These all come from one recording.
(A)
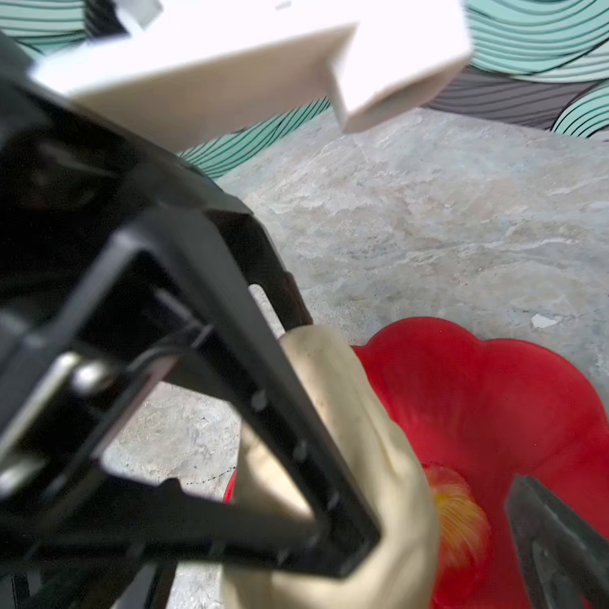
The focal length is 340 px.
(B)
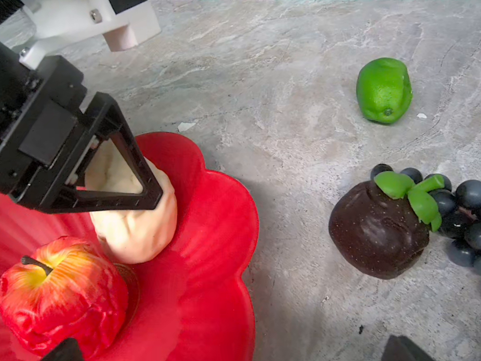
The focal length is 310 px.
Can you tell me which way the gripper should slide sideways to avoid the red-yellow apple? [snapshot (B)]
Right.

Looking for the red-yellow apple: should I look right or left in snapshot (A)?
Right.

